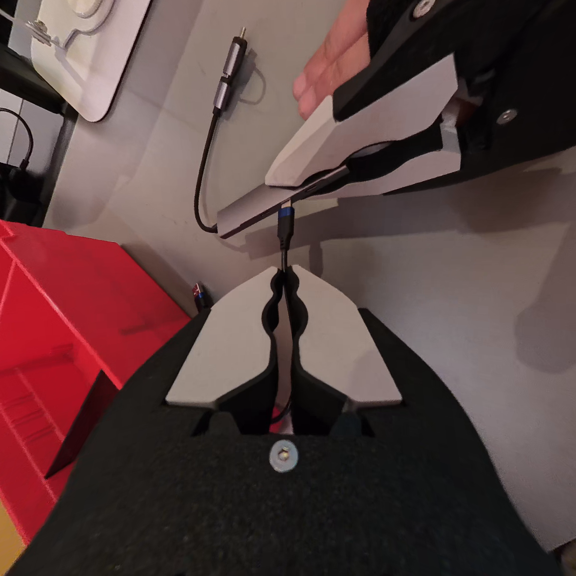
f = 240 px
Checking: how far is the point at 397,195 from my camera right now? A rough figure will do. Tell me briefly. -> Somewhere near 17 centimeters.
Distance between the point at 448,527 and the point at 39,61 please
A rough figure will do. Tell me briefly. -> roughly 53 centimeters
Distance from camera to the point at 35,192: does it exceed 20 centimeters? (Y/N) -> Y
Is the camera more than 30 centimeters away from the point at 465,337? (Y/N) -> N
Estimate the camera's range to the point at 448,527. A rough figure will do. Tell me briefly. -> Roughly 4 centimeters from the viewpoint.
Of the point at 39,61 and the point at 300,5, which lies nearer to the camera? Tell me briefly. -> It's the point at 300,5.
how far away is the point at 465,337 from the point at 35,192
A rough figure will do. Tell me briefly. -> That's roughly 52 centimeters.
